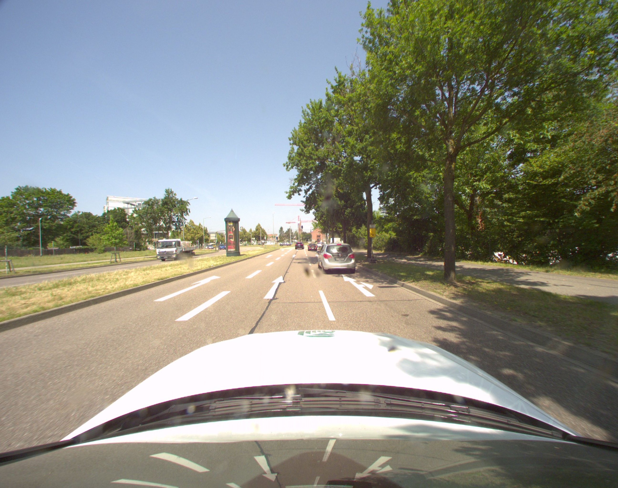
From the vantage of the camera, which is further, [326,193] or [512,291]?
[326,193]

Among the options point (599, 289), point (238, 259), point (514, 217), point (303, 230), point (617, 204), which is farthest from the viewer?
point (303, 230)

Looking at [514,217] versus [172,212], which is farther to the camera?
[172,212]

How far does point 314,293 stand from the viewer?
285 inches

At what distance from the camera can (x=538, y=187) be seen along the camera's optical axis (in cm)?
1116

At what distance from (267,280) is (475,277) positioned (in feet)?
26.2

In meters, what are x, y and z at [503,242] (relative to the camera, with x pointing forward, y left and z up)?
(12.71, -10.45, 0.02)

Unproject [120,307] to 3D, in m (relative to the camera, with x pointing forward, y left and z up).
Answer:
(5.71, 4.76, -1.59)

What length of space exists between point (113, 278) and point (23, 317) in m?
5.18

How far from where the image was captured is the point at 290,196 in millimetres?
20073

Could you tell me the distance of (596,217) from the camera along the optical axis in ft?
31.5

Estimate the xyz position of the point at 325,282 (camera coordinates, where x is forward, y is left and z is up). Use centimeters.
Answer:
(910, -47, -155)

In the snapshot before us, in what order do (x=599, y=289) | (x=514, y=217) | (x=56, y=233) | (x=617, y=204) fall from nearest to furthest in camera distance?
1. (x=599, y=289)
2. (x=617, y=204)
3. (x=514, y=217)
4. (x=56, y=233)

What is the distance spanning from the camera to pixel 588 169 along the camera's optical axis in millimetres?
8294

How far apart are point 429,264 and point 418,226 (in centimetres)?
733

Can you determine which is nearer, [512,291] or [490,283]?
[512,291]

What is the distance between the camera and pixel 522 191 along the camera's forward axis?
41.2ft

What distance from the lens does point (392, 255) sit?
2249 centimetres

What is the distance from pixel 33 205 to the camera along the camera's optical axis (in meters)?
64.9

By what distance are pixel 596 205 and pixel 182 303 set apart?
1574 cm

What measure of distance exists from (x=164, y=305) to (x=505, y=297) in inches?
339

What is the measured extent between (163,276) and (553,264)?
17.5 m

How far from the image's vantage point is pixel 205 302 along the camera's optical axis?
6.12 metres
